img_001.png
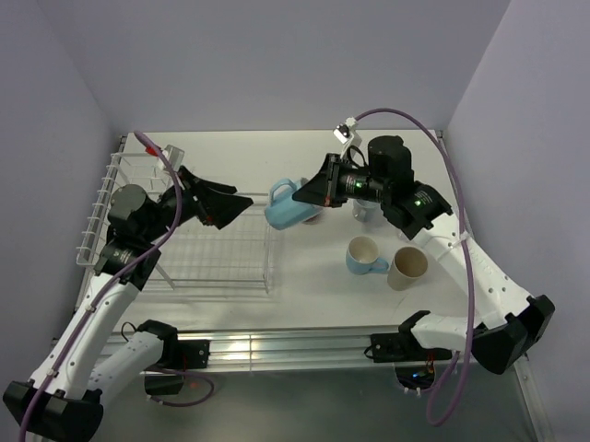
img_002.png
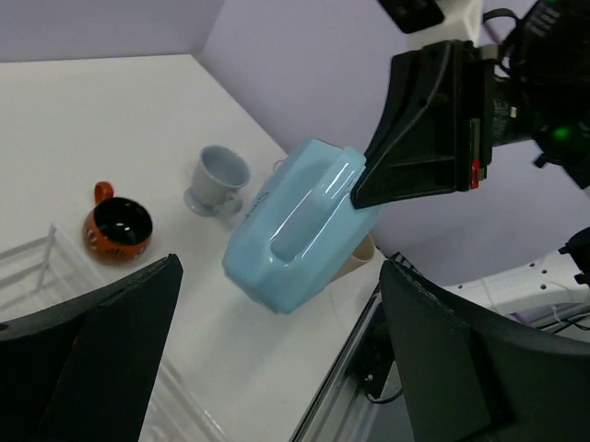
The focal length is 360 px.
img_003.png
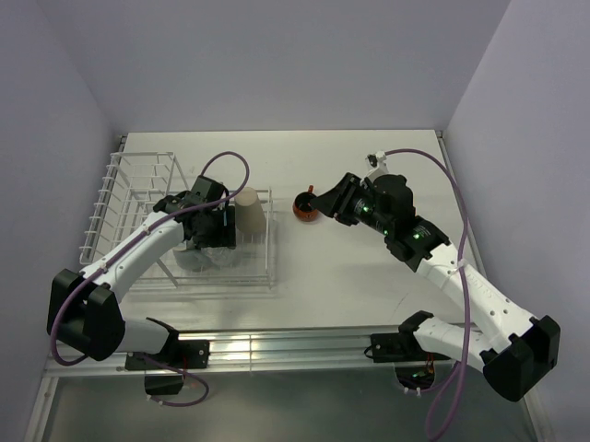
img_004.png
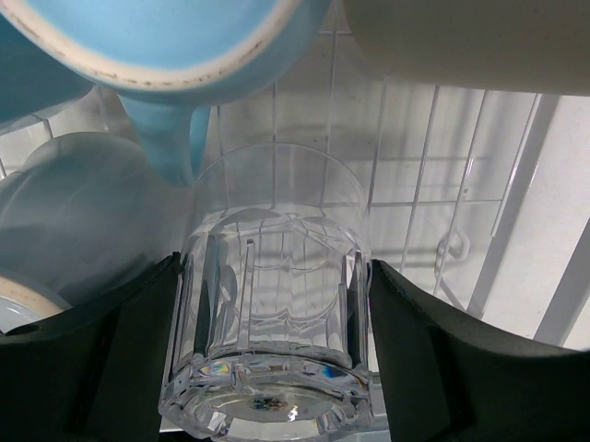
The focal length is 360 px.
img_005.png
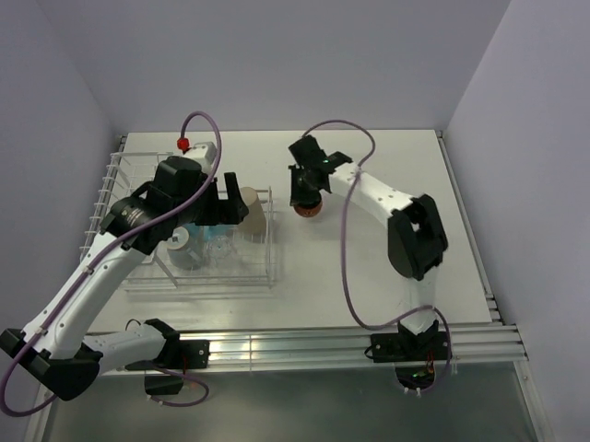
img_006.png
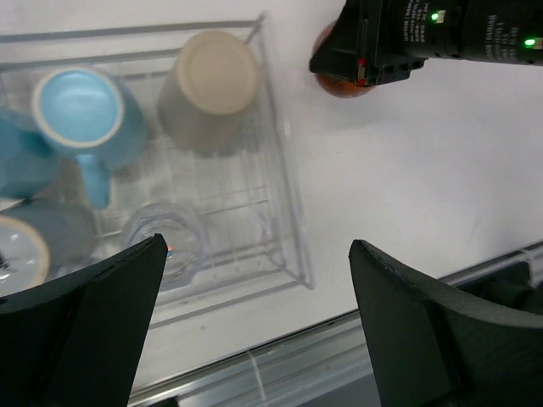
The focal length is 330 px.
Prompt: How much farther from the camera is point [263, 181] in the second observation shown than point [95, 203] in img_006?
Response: 46.5 centimeters

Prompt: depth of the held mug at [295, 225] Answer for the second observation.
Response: ~22.2 centimeters

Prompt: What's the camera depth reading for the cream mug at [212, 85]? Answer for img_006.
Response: ~23.3 centimeters

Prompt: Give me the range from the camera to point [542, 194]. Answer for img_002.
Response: ~68.7 centimeters

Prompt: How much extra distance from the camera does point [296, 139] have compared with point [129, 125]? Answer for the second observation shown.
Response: ~25.8 centimeters

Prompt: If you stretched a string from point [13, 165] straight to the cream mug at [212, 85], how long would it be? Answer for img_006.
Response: ~15.3 centimeters

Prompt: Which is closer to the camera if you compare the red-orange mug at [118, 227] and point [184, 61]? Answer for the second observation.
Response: The red-orange mug at [118, 227]

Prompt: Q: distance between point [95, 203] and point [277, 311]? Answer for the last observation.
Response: ~26.6 centimeters

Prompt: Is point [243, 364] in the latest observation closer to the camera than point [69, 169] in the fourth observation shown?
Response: No

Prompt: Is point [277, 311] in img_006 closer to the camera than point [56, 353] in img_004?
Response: No

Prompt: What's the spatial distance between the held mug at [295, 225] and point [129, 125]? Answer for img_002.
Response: ~53.0 centimeters

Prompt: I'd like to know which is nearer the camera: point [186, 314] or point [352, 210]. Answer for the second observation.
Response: Point [352, 210]

